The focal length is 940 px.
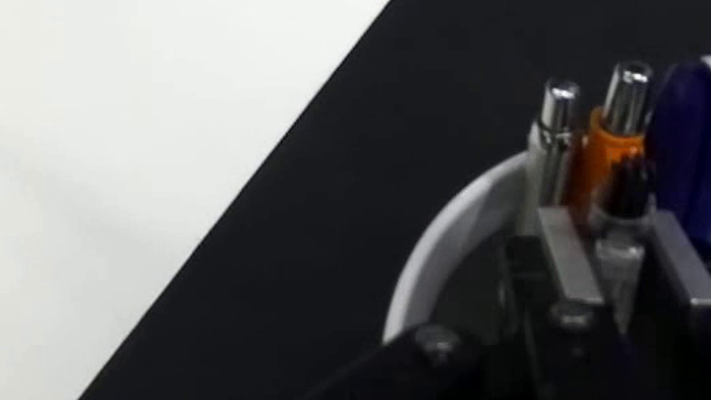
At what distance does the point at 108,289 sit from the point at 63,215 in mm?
26

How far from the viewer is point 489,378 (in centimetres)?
12.1

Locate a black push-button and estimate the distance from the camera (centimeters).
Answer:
[629, 191], 15.4 centimeters

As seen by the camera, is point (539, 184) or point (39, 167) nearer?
point (539, 184)

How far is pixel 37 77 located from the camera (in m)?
0.289

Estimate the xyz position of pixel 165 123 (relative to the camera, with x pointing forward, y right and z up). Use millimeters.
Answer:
(284, -56, 23)

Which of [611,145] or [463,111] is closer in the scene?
[611,145]

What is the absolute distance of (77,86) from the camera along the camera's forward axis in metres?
0.288

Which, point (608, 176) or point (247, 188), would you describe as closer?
point (608, 176)

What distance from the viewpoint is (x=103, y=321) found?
272 millimetres

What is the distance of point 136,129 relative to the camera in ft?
0.932

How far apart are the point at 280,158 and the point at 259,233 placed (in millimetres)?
23

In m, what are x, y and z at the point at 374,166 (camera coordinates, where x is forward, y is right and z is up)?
(0.279, 0.006, 0.010)

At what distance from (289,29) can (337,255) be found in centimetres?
7.2

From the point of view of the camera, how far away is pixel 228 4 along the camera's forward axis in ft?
0.958

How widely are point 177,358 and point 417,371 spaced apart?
0.165 metres

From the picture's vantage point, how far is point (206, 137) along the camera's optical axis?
0.928 ft

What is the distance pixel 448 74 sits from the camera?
28.4cm
